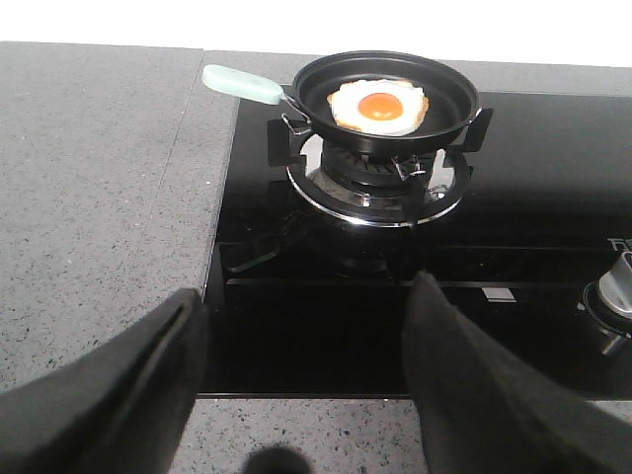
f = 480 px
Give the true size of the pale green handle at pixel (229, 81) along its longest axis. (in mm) Roughly 64 millimeters
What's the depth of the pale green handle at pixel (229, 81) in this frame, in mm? Roughly 376 millimeters
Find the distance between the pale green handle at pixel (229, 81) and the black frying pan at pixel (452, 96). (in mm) Roughly 212 millimeters
